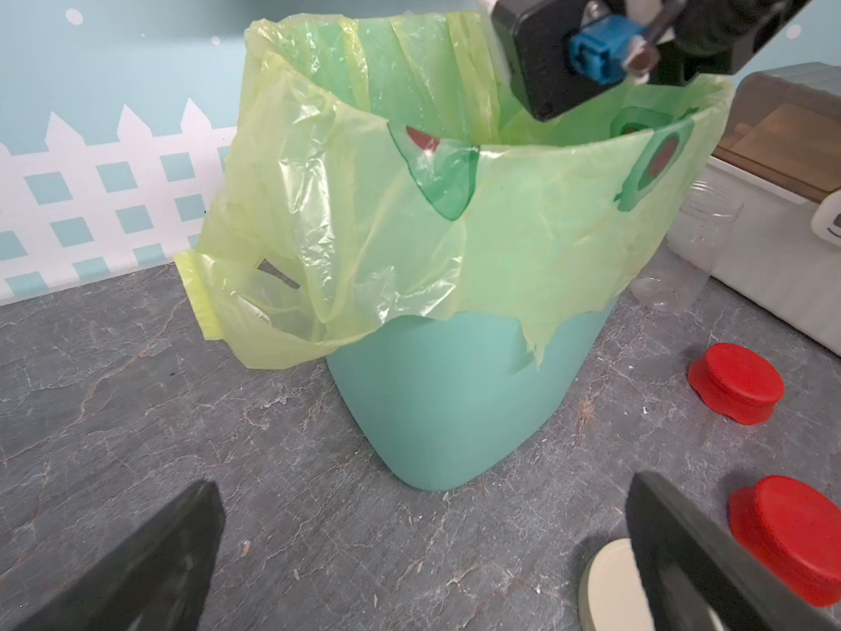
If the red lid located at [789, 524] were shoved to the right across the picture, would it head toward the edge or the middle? the edge
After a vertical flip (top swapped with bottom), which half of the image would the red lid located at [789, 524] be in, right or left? right
